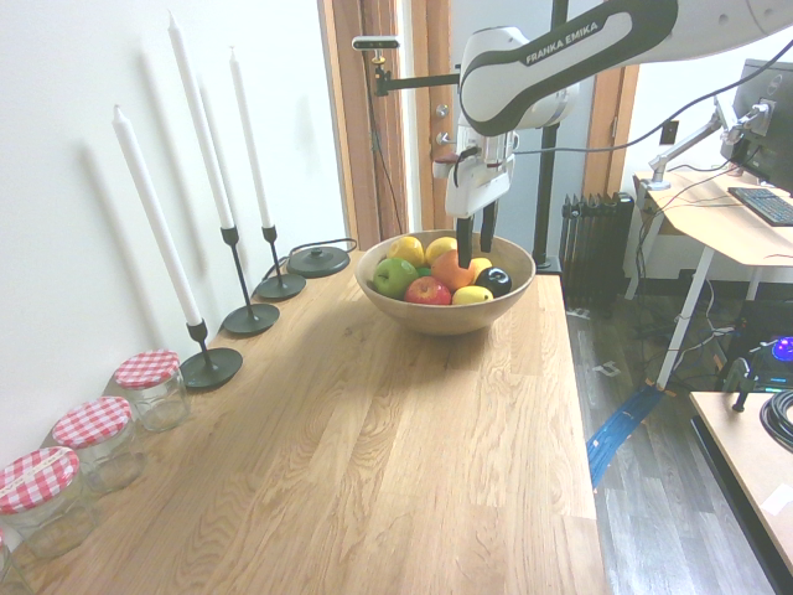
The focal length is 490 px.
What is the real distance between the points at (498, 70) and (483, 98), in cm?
3.5
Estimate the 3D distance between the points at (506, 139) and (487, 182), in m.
0.07
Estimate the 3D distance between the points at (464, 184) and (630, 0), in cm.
29.4
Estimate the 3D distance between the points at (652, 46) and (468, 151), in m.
0.28
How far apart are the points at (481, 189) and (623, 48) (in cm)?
29.5
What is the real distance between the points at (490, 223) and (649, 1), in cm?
42.9
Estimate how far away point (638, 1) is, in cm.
47.0
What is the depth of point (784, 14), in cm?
43.8
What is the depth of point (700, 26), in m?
0.47
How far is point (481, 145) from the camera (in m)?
0.73
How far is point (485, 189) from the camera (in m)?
0.77
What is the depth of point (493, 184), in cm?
79.7
